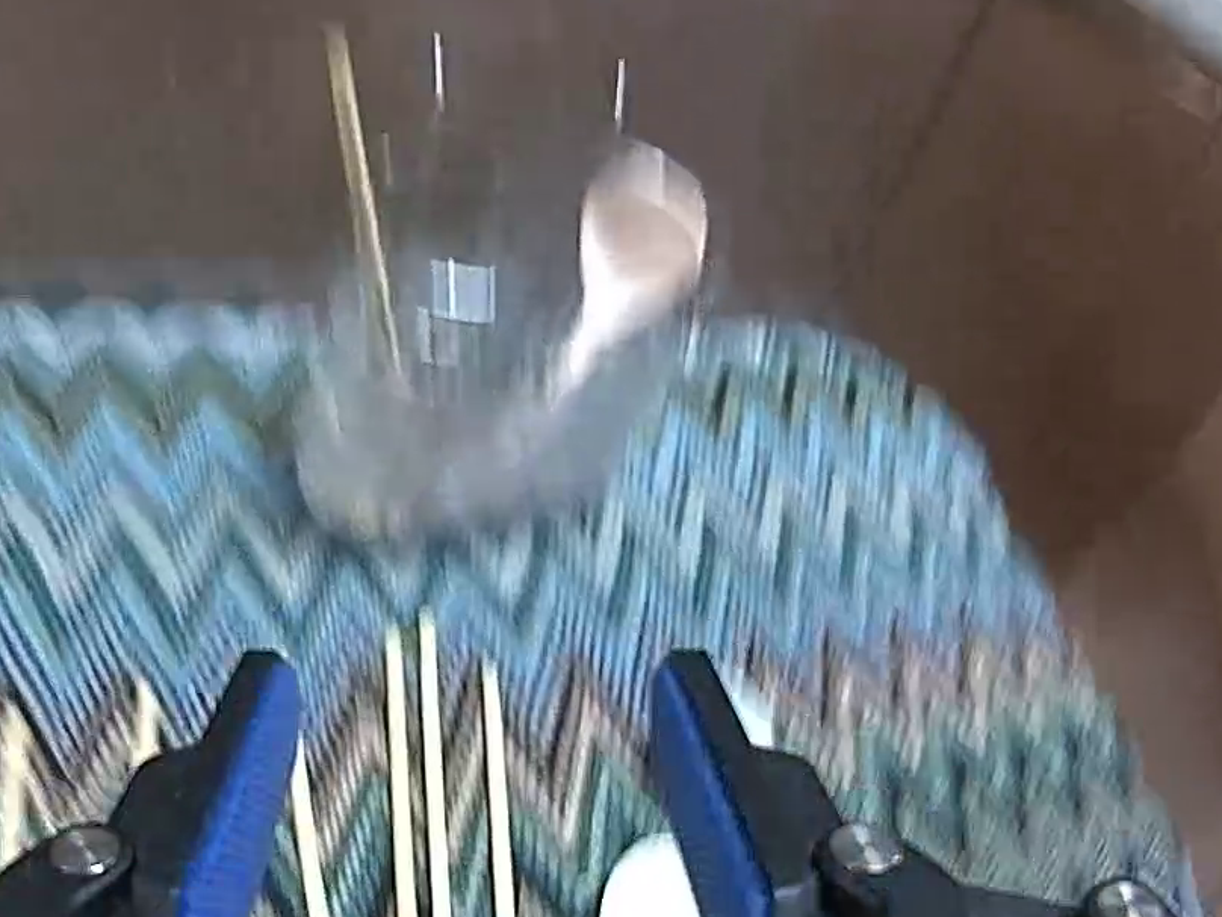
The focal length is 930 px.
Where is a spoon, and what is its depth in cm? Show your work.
Pixel: (645, 212)
Opposite edges: (581, 267), (692, 287)
Size in pixels = √((692 - 581)² + (287 - 267)²) = 113 px
True size ≈ 4.1 cm
Distance = focal length × true size / size in pixels = 930 × 4.1 / 113 = 33.7 cm
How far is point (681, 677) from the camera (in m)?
0.11
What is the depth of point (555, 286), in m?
0.33
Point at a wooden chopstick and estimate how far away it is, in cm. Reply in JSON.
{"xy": [493, 724], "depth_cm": 31.8}
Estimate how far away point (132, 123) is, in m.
0.36
